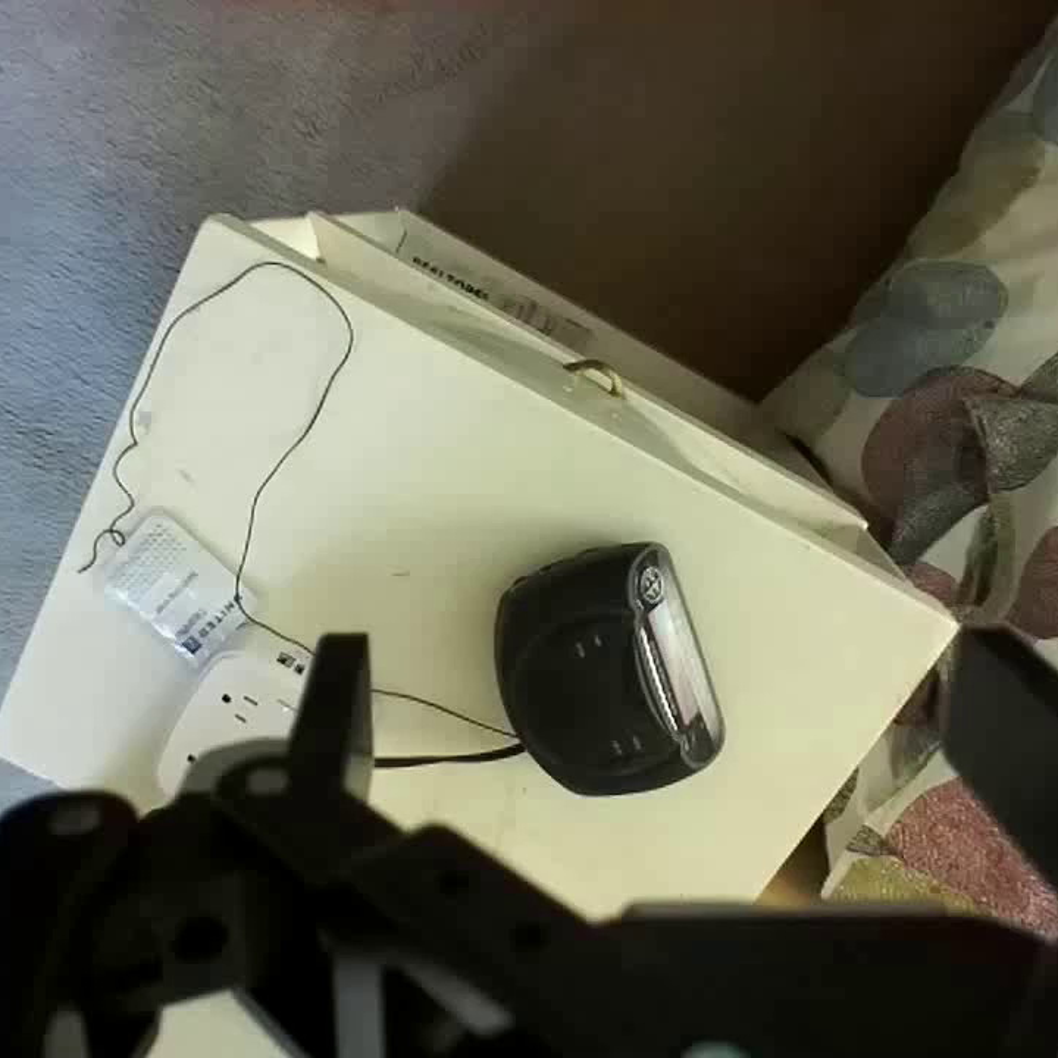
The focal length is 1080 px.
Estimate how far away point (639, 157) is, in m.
1.16
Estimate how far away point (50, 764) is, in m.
0.66
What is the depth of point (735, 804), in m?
0.63
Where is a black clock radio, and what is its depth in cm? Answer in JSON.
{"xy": [604, 678], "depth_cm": 55.4}
